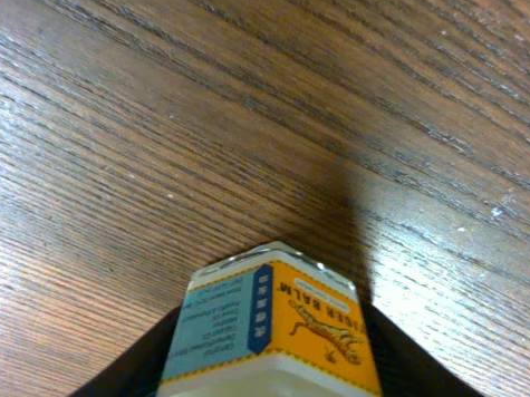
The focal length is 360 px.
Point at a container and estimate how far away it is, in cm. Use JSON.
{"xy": [270, 339], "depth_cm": 6.0}
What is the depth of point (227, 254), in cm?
8.7
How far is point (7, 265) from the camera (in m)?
0.089
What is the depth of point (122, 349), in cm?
10.4
